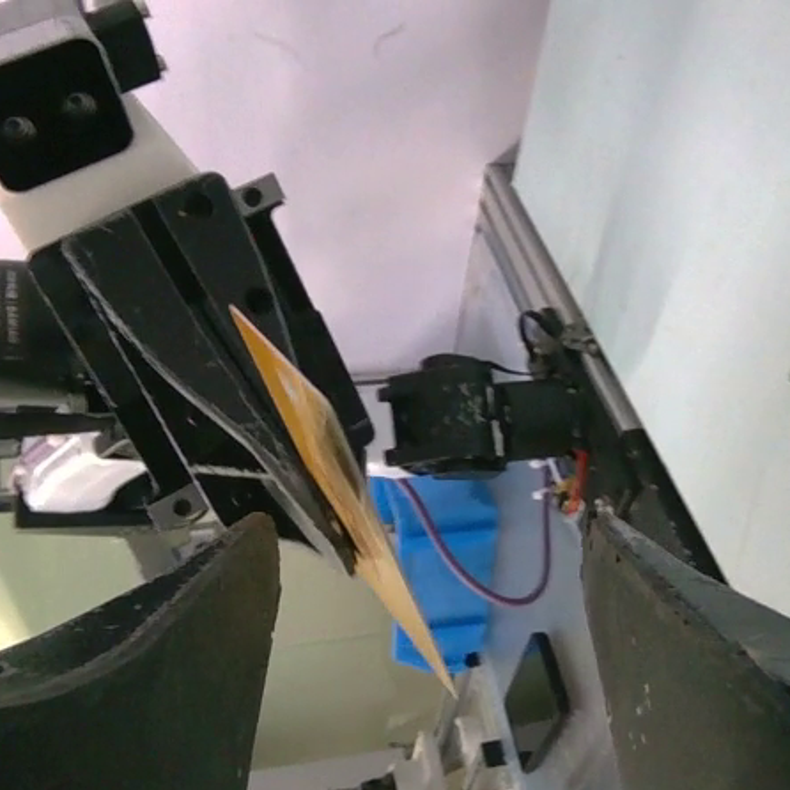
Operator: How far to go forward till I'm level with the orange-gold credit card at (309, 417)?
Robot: 0.036 m
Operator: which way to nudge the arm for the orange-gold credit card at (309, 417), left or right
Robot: Left
